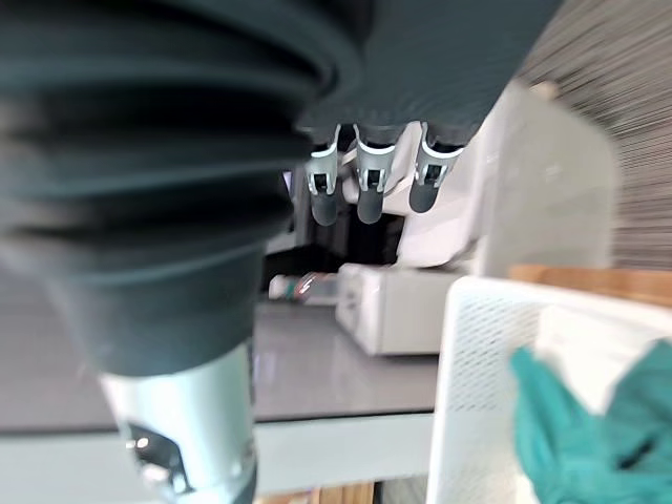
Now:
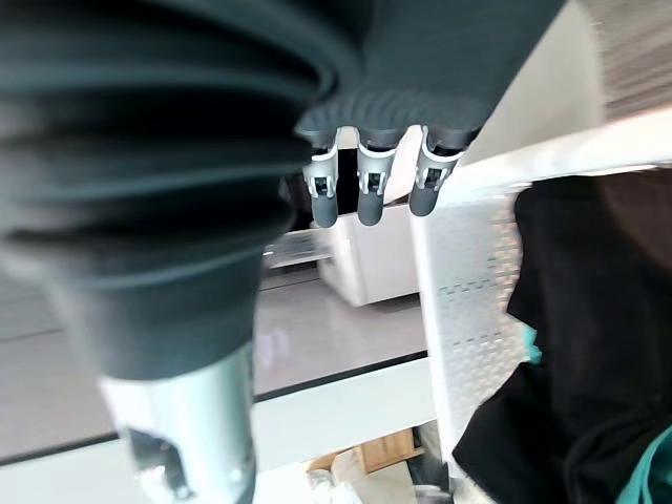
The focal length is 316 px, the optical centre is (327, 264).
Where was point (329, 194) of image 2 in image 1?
on the gripper
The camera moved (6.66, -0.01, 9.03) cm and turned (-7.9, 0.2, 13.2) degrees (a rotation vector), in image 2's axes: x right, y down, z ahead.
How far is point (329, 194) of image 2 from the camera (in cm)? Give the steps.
Same point in image 1: it moves with the camera, so can't triangulate
Depth ≈ 16.6 cm
